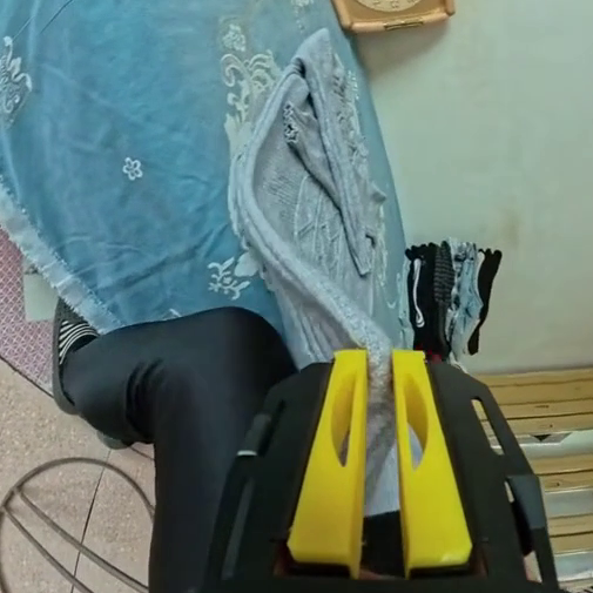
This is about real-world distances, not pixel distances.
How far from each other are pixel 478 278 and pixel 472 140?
0.636m

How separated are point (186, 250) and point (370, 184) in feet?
2.399

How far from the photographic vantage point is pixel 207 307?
1.600ft

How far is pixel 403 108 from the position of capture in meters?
1.265

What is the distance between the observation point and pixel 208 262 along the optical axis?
446 mm

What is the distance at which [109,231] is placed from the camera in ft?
1.428

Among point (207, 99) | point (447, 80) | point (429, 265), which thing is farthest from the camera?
point (429, 265)

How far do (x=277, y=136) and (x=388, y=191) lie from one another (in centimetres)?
93.4

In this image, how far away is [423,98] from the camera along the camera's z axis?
3.958 ft

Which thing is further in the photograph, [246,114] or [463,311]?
[463,311]

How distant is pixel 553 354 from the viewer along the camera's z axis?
1944 mm

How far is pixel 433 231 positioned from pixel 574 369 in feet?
5.780

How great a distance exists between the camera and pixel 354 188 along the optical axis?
825mm

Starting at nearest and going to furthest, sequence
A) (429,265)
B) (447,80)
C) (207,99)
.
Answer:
(207,99)
(447,80)
(429,265)

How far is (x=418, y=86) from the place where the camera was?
3.875ft

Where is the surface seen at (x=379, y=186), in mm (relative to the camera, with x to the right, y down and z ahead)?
(302, -434, 1222)

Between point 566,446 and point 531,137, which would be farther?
point 566,446

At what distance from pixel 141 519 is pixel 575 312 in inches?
99.84

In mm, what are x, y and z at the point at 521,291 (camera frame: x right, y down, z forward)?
(1353, -81, 1693)

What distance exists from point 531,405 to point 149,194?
2.591 meters

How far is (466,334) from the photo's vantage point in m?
1.343

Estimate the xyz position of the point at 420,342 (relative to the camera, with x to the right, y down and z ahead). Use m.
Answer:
(0.575, 0.203, 1.439)
